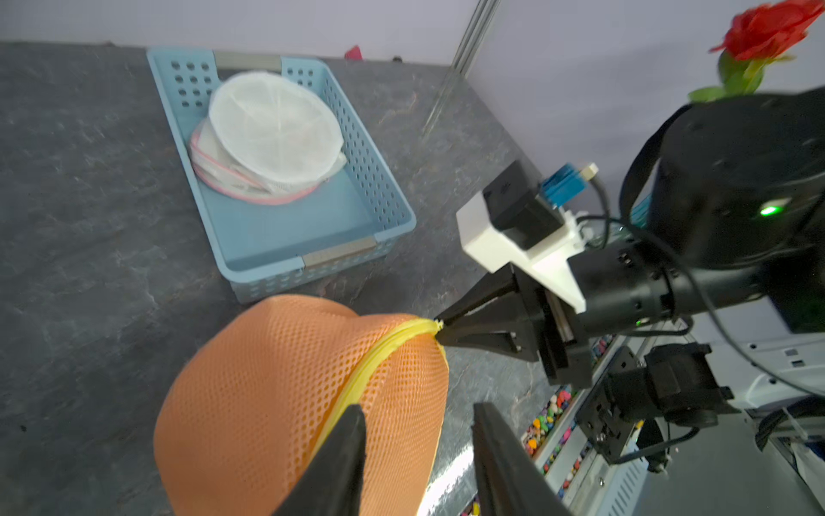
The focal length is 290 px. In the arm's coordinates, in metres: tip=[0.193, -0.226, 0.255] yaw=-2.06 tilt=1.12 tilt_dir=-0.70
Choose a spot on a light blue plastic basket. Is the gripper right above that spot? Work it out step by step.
Light blue plastic basket: at (276, 246)
Going straight down, the gripper lands at: (318, 452)
Offset right in the image: about -0.087 m
Offset up in the image: about 0.198 m
Image right, in the arm's axes = (cos(yaw), sin(yaw)) = (cos(-2.06), sin(-2.06)) = (-0.470, -0.883)
Image up, in the arm's axes = (-sin(yaw), cos(yaw)) = (0.883, -0.470)
Move = offset right * image right + offset up * image up = -0.087 * (-0.470, -0.883) + 0.198 * (0.883, -0.470) = (0.216, -0.016) m
New position = tip + move = (0.193, -0.226) + (0.216, -0.016) = (0.409, -0.242) m
Length of the move = sqrt(0.216^2 + (-0.016)^2) = 0.217 m
Lined up (within 0.02 m)? 0.217 >= 0.02, so no
